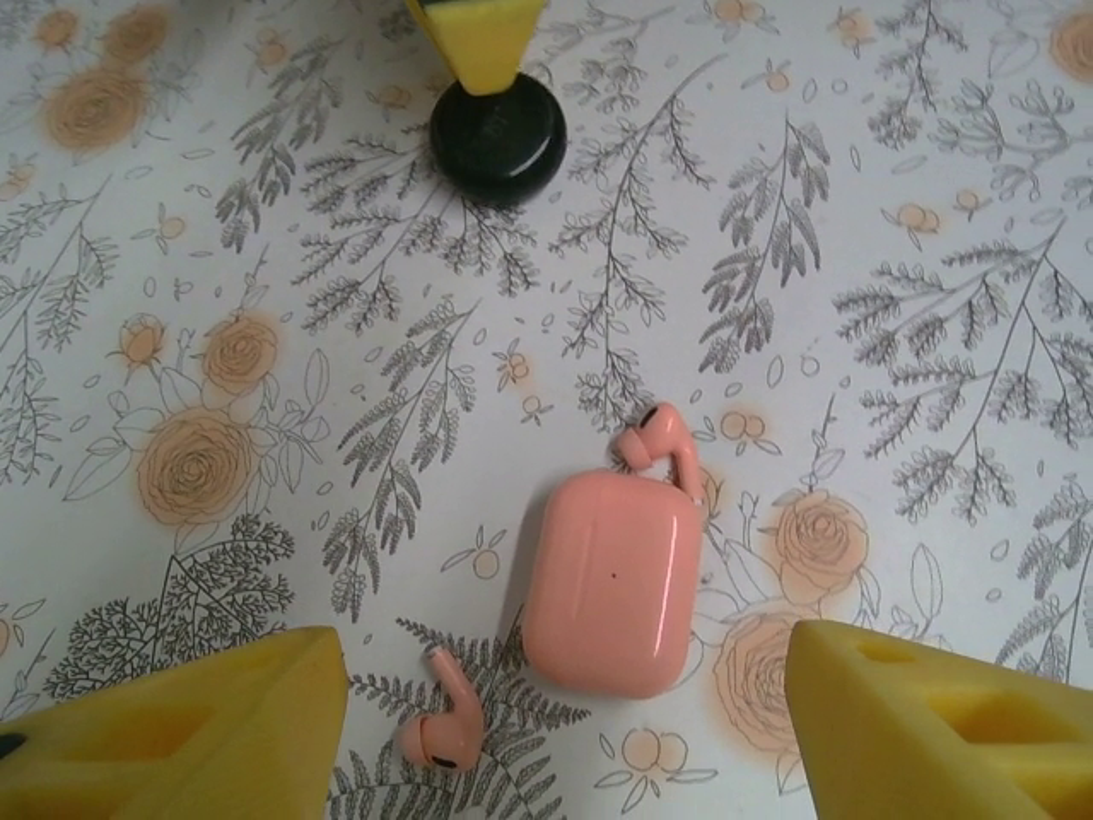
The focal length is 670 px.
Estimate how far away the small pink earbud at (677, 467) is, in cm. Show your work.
Physical span ≈ 2.9 cm
Edge pixels: (639, 422), (703, 497)
Span in the image = √((703 − 639)² + (497 − 422)²) = 99 px
Distance = focal length × physical span / span in the image = 670 × 2.9 / 99 = 19.6 cm
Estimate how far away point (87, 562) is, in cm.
21.1
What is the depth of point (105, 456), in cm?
22.3
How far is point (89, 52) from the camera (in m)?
0.289
